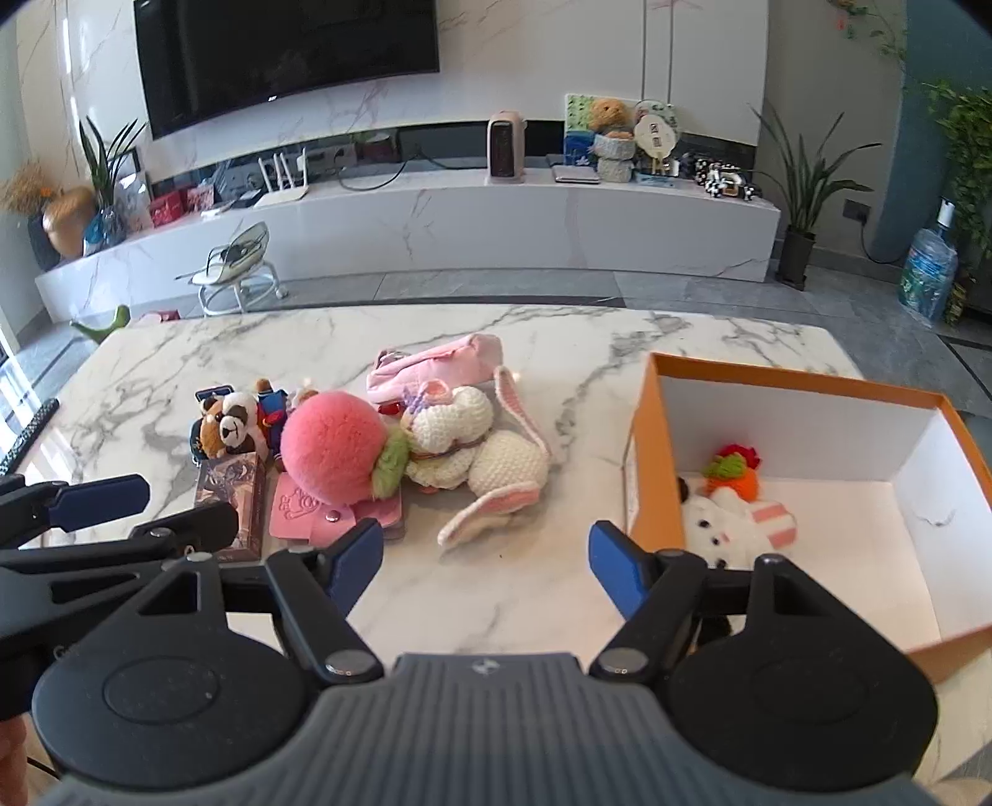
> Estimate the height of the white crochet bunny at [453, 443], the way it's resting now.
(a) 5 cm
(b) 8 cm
(b) 8 cm
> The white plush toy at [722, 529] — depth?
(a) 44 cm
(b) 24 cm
(b) 24 cm
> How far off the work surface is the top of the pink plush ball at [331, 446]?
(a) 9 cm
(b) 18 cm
(a) 9 cm
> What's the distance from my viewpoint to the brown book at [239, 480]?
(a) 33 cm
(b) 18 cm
(a) 33 cm
